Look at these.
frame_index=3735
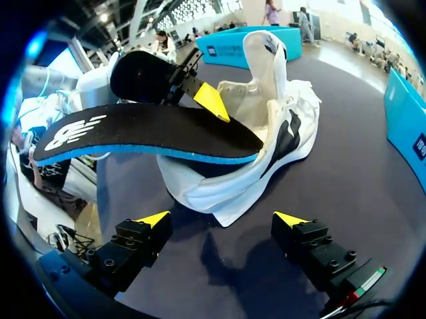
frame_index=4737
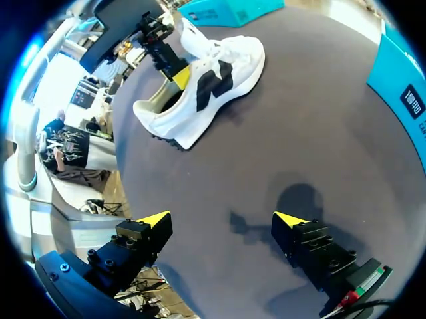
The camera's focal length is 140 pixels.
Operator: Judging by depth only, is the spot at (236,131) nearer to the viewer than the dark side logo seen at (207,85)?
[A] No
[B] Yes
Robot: A
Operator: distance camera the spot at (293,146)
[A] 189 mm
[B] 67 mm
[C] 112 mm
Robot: A
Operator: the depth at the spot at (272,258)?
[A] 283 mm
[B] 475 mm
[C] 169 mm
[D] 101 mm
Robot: C
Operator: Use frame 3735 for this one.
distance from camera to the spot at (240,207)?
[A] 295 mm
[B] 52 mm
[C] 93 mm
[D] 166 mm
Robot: D
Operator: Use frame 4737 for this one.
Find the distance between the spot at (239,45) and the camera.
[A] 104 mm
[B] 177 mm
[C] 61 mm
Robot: B
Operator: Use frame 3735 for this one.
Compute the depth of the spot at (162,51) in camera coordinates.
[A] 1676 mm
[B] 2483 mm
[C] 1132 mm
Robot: A
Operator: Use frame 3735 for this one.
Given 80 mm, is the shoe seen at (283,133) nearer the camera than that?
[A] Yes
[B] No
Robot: B
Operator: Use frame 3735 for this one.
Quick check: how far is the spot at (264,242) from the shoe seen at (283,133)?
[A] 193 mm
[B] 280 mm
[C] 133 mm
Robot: C
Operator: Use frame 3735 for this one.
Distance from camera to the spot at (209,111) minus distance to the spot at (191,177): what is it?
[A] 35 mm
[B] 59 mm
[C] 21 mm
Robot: C
